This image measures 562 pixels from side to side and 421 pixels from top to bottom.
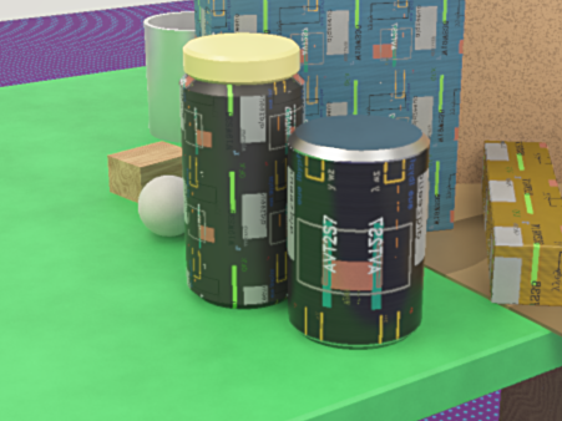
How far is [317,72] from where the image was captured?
0.71 metres

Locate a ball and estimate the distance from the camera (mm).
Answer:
(163, 206), 746 mm

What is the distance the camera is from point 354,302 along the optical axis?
601mm

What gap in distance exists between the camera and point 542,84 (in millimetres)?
833

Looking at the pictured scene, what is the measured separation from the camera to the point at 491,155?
802 millimetres

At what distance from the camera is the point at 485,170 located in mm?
801

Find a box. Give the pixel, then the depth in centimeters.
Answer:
(525, 226), 67.5 centimeters

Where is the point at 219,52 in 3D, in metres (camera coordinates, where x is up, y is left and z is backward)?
(0.083, 0.032, -0.620)

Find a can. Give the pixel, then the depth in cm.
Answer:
(357, 229), 58.7 cm

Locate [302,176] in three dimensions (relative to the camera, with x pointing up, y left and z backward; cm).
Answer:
(1.7, -1.1, -59.3)

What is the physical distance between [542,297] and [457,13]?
0.612 ft

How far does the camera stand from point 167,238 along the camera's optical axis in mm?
766

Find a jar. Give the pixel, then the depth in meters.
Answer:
[238, 165], 0.627 meters

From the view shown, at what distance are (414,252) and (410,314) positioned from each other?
0.04 metres

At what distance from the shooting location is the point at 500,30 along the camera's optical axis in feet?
2.69

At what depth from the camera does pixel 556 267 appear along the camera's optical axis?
65.0cm
